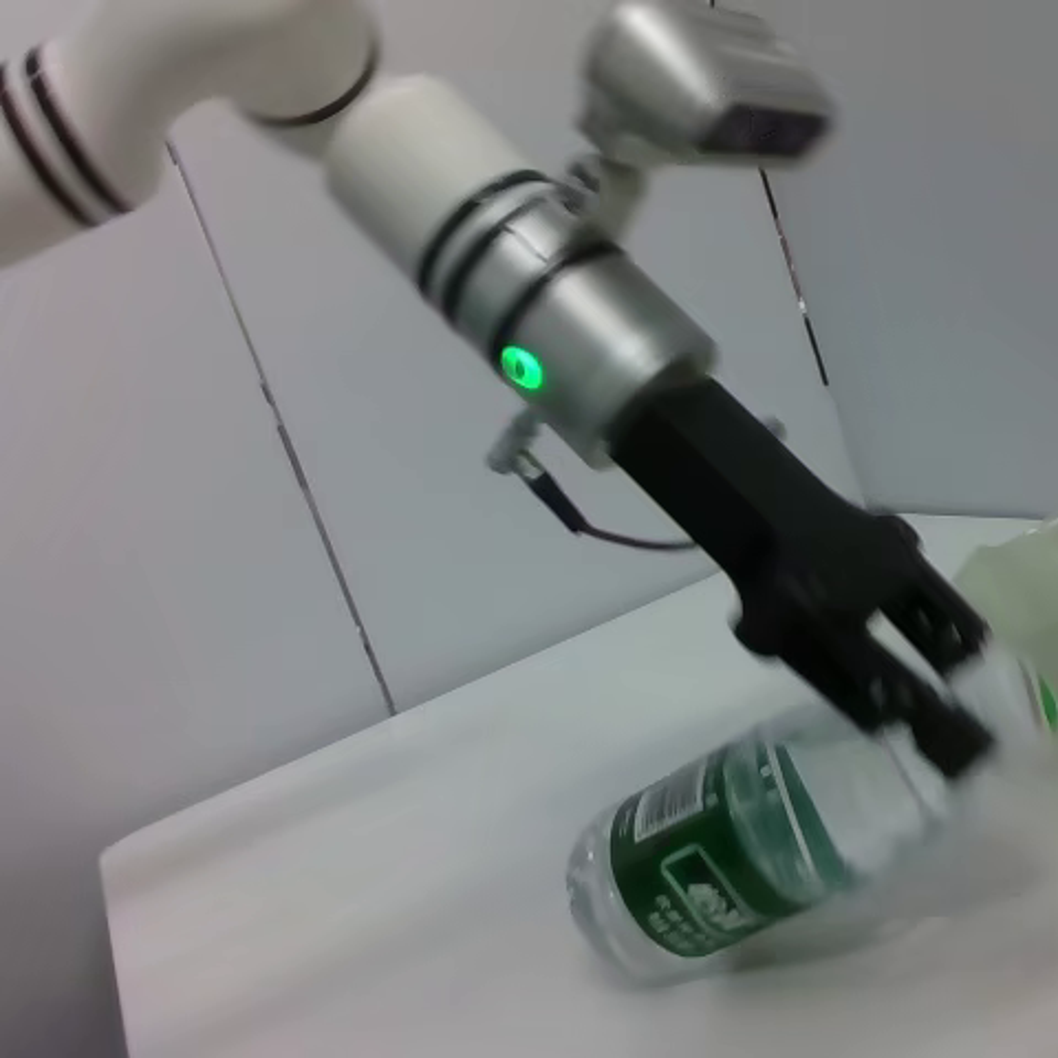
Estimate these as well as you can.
Do you know how wide the bottle at (796, 814) is? In cm, please.
Answer:
5.7
How far away does the bottle at (796, 814) sit from the point where this was shot? In cm, please.
Answer:
41.5
